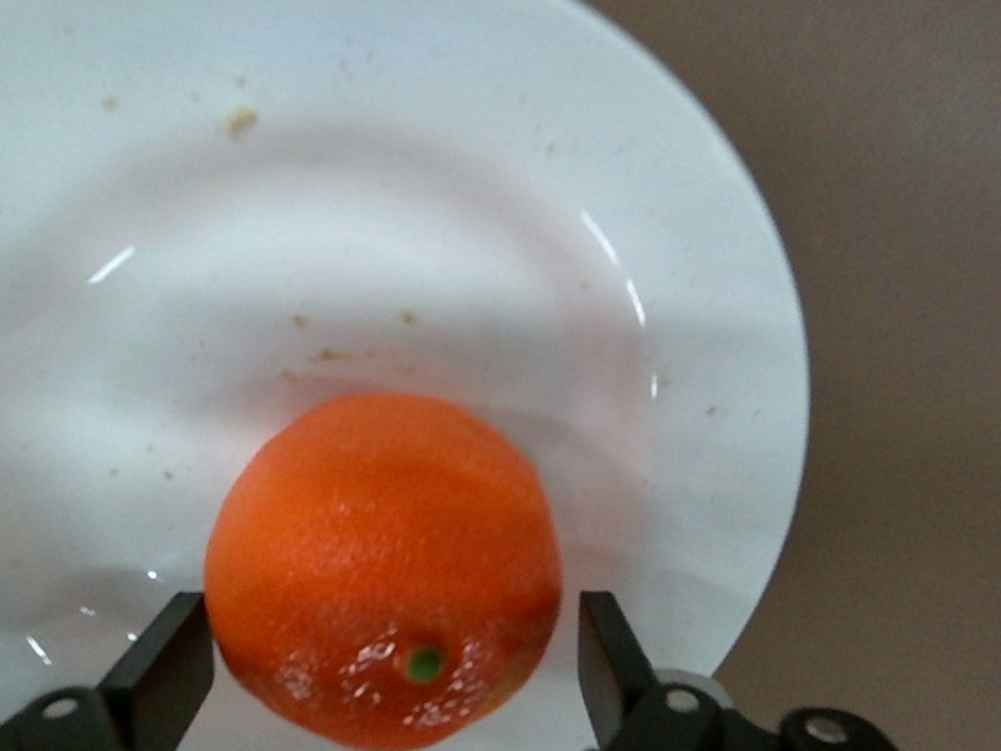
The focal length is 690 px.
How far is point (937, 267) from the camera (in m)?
0.180
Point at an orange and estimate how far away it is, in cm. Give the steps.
Location: (384, 561)
Edge pixels: (296, 724), (479, 419)
Size in pixels = √((479 - 296)² + (724 - 419)²) = 356 px
Real size ≈ 6.8 cm
Distance = focal length × real size / size in pixels = 690 × 6.8 / 356 = 13.2 cm
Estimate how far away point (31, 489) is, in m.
0.152
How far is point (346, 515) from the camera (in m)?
0.124
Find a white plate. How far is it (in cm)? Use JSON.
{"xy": [206, 176], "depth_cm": 13.5}
